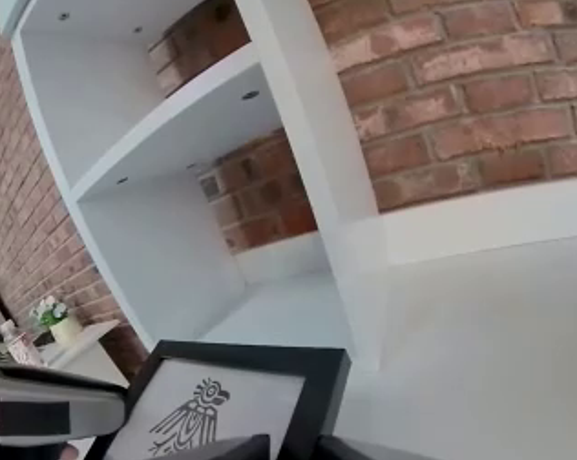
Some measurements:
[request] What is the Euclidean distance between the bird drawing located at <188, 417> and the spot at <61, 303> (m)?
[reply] 1.057 m
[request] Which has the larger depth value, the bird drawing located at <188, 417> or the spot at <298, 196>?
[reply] the spot at <298, 196>
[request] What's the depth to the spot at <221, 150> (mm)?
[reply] 408 mm
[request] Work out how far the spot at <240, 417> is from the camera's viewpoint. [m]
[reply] 0.112 m
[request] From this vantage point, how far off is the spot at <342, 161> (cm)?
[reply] 24.2 cm
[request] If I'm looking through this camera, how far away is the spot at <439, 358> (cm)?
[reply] 19.3 cm
